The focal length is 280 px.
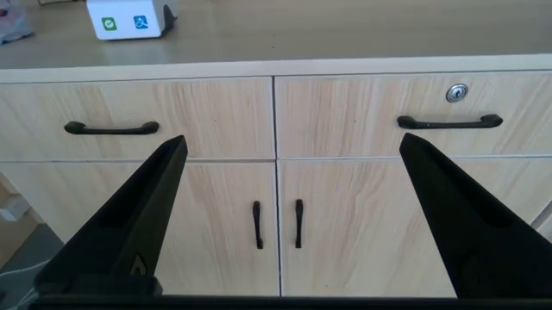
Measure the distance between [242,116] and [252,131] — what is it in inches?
1.10

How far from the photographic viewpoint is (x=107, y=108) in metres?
0.372

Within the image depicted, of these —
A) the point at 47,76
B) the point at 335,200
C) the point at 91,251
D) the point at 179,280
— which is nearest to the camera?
the point at 91,251

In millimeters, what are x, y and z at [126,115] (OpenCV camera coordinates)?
(-204, -55, 380)

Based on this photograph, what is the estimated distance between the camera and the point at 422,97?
0.366 metres

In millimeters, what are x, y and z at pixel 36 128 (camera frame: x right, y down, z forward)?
(-338, -39, 393)

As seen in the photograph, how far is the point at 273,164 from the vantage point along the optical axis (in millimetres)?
447

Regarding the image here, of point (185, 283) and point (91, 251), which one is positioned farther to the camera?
point (185, 283)

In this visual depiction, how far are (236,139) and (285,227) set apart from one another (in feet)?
0.682

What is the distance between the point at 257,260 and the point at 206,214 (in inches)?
6.77

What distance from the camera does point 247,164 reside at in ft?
1.460

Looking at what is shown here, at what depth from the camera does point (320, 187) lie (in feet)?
1.527

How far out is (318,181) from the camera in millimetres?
458

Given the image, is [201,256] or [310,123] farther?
[201,256]

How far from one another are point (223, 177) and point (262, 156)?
79 millimetres

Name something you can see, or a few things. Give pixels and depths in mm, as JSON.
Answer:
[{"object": "drawers", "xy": [346, 112], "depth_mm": 388}]

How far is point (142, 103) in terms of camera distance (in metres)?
0.368

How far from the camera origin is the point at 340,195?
475 millimetres
